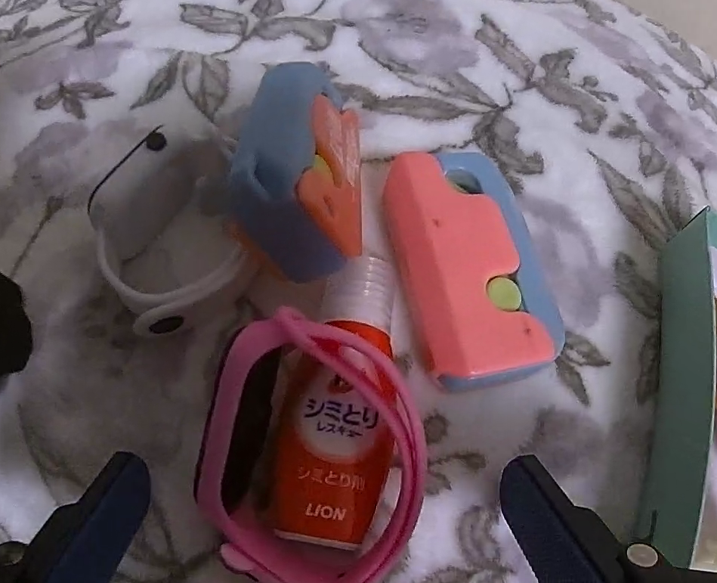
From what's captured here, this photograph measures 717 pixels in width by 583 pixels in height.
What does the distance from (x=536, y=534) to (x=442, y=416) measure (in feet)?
0.142

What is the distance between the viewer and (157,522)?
0.100 meters

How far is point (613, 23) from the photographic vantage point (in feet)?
0.790

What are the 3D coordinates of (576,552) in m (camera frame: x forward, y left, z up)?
(0.068, -0.041, -0.046)

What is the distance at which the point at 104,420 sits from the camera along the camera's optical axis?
0.110 m

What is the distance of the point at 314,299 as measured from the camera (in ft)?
0.435

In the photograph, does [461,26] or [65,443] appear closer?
[65,443]

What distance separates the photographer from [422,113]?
171 mm

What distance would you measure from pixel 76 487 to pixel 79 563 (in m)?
0.047

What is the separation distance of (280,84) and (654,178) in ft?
0.533

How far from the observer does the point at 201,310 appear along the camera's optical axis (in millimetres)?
118

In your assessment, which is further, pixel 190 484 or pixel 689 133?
pixel 689 133

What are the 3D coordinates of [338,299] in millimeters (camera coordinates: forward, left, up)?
(119, 5, -2)

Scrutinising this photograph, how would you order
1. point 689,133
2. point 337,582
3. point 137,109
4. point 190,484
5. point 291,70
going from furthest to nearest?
point 689,133 > point 137,109 > point 291,70 > point 190,484 > point 337,582

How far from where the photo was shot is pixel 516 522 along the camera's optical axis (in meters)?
0.097

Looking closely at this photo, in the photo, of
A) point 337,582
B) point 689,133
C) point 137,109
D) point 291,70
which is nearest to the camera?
point 337,582

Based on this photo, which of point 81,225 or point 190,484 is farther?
point 81,225

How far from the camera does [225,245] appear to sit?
138 millimetres

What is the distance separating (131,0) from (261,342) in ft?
0.775

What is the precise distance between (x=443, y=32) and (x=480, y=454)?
0.183m

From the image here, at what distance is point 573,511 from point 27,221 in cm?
18.6

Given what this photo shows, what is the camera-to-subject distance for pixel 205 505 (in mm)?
90

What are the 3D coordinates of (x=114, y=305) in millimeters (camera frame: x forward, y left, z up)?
(125, 72, -3)
